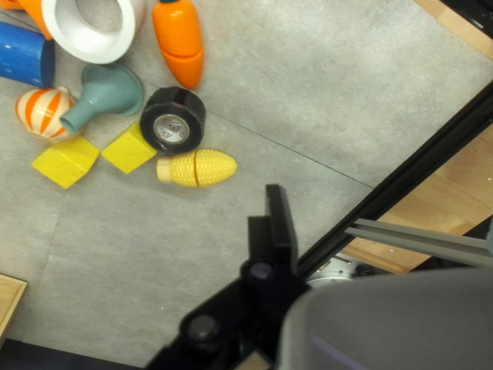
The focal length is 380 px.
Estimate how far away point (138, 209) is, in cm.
45.0
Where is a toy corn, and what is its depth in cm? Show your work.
Pixel: (198, 167)
Edges: (156, 169), (237, 166)
Apparent span = √((237 − 156)² + (169 − 166)²) = 81 px
Physical span ≈ 7.9 cm
Distance from the camera = focal length × physical span / apparent span = 380 × 7.9 / 81 = 37.1 cm
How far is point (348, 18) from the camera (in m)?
0.295
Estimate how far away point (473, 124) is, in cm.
33.7
